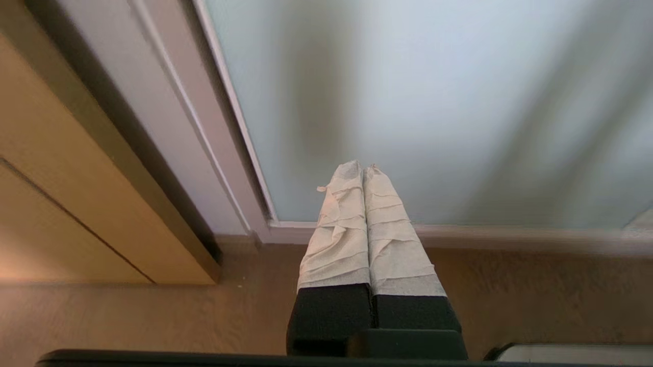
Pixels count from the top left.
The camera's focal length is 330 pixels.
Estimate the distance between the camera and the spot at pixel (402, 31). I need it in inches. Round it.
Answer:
17 in
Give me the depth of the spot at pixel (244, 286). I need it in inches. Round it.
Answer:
32 in
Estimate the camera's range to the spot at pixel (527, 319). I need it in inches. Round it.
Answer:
29 in
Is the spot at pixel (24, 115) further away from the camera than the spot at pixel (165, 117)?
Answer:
no
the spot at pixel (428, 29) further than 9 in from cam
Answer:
yes
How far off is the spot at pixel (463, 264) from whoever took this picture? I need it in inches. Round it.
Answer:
32 in
